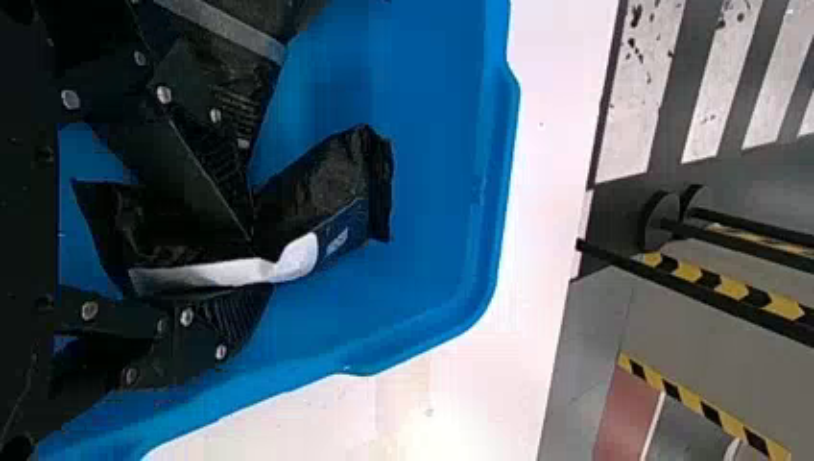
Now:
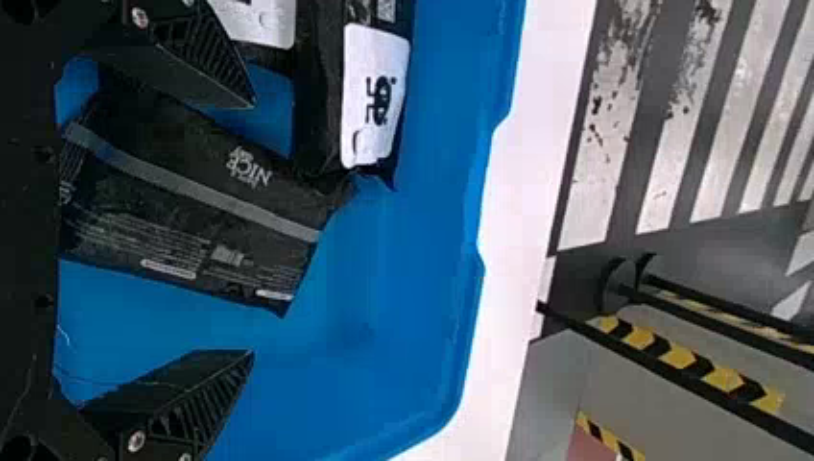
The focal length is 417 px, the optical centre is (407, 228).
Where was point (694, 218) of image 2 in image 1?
[746, 143]
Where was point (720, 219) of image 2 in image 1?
[776, 145]
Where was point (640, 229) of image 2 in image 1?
[685, 158]
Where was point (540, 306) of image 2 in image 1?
[579, 243]
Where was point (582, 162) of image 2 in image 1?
[621, 82]
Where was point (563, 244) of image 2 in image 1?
[601, 176]
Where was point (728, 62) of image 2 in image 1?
out of view
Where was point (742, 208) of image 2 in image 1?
[801, 131]
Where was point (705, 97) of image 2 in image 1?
[763, 3]
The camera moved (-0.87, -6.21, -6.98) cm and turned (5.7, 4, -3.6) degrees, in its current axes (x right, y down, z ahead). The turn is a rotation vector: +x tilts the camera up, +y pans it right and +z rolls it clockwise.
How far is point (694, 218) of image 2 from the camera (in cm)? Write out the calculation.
In image 1: (746, 143)
Lens distortion: small
Corrected for the turn = (746, 143) rotated by (-5.7, -4, 3.6) degrees = (700, 208)
Parallax in y = 208 - 218 = -10 px
Pixels from centre = 208 - 228 = -20 px
Depth = (focal length * move down - pixels from centre * move ahead) / parallax = (417 * (-6.21) - (-20) * (-6.98)) / (-10) = (-2589.57 - 139.6) / (-10) = -2729.17 / (-10) = 272.9 cm
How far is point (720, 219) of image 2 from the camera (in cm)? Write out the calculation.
In image 1: (776, 145)
Lens distortion: small
Corrected for the turn = (776, 145) rotated by (-5.7, -4, 3.6) degrees = (726, 212)
Parallax in y = 212 - 219 = -7 px, too small to triangulate
Depth ≈ 308.3 cm
